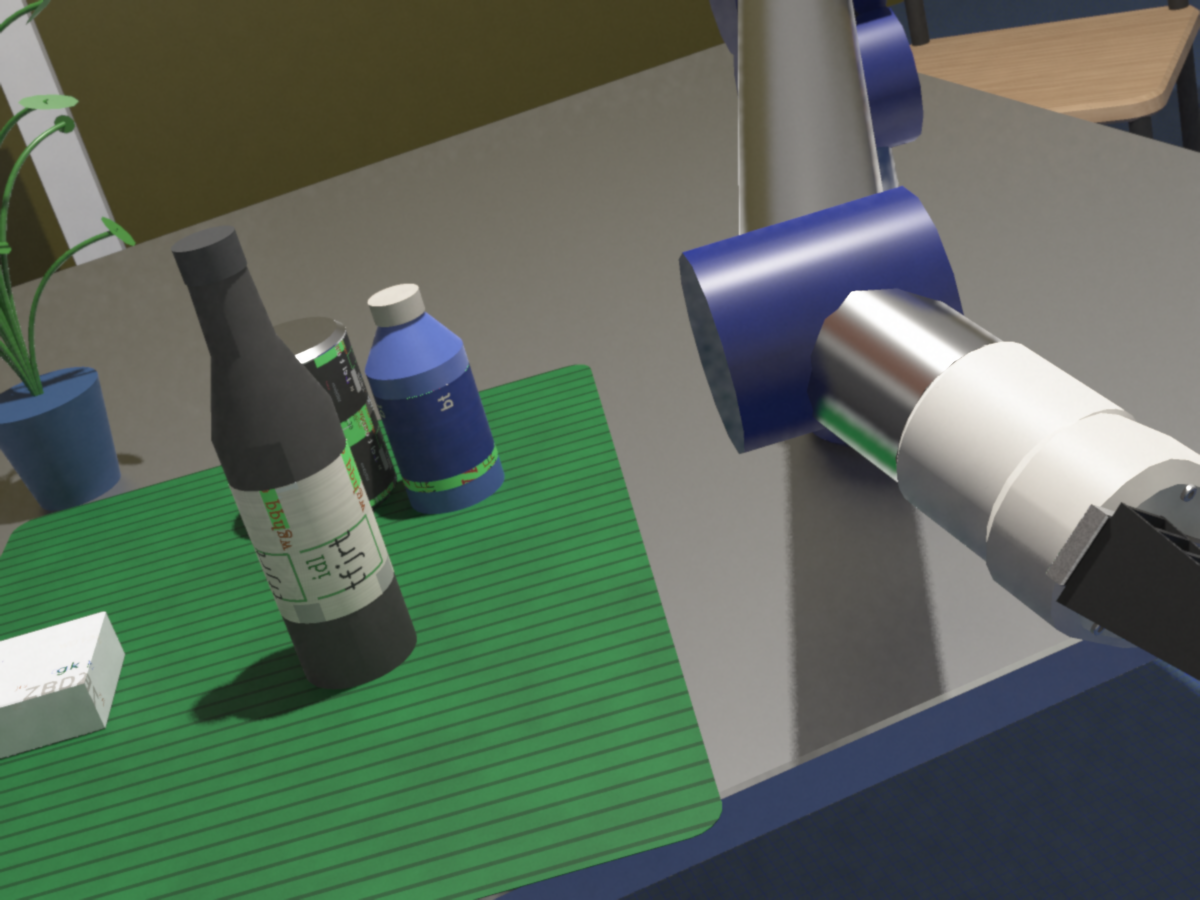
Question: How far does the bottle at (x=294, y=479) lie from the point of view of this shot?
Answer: around 30.4 in

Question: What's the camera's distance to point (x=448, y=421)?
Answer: around 37.2 in

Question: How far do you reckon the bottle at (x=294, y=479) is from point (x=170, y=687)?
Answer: around 6.6 in

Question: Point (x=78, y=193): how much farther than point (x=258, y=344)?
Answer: around 86.5 in

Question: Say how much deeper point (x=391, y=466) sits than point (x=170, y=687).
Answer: around 5.5 in

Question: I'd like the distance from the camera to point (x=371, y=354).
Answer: around 37.2 in

